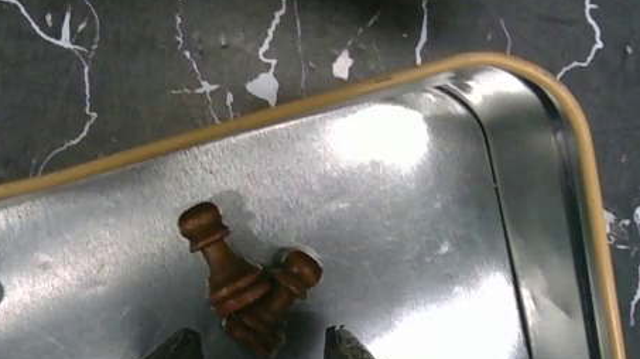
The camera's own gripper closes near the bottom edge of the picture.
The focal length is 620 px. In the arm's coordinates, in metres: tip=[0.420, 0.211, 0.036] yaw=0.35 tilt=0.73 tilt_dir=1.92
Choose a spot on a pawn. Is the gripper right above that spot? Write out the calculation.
Pawn: pixel (238, 284)
Spot straight below the gripper: (259, 338)
Offset right in the picture ≈ -0.005 m
Offset up in the picture ≈ 0.013 m
Picture right, in the arm's axes = (cos(yaw), sin(yaw)) = (cos(0.35), sin(0.35)) = (0.939, 0.343)
Picture up, in the arm's axes = (-sin(yaw), cos(yaw)) = (-0.343, 0.939)
Move = offset right * picture right + offset up * picture up = -0.005 * (0.939, 0.343) + 0.013 * (-0.343, 0.939) = (-0.009, 0.010) m
Target = tip + move = (0.420, 0.211) + (-0.009, 0.010) = (0.411, 0.221) m
Length of the move = sqrt((-0.009)^2 + 0.010^2) = 0.013 m
Lined up (within 0.02 m)? 0.013 < 0.02, so yes
